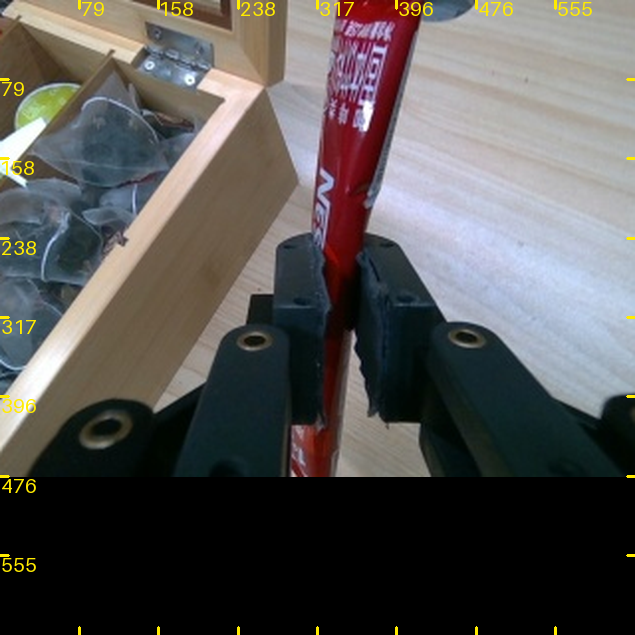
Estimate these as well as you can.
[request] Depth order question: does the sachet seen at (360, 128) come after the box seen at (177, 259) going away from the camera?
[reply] no
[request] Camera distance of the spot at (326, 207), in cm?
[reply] 9.2 cm
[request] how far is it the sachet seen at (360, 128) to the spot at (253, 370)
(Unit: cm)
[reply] 4.7 cm
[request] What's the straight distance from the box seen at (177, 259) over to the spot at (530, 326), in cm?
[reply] 15.3 cm
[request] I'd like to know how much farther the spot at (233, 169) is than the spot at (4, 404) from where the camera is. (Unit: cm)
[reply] 4.4 cm
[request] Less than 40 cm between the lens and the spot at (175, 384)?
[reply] yes
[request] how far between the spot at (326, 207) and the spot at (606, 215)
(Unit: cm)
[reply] 17.4 cm
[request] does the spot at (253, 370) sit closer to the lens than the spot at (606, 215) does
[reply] yes
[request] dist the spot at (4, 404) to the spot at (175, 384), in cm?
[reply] 7.9 cm
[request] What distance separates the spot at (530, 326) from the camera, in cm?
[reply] 19.1 cm
